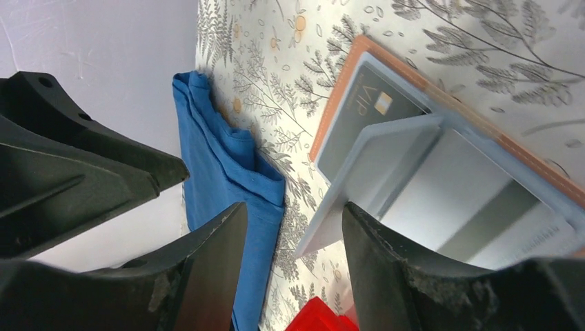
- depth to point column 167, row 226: 72.8 cm
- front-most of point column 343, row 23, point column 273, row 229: point column 343, row 23
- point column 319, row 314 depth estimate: 22.7 cm
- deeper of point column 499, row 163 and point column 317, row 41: point column 317, row 41
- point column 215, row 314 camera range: 9.3 cm
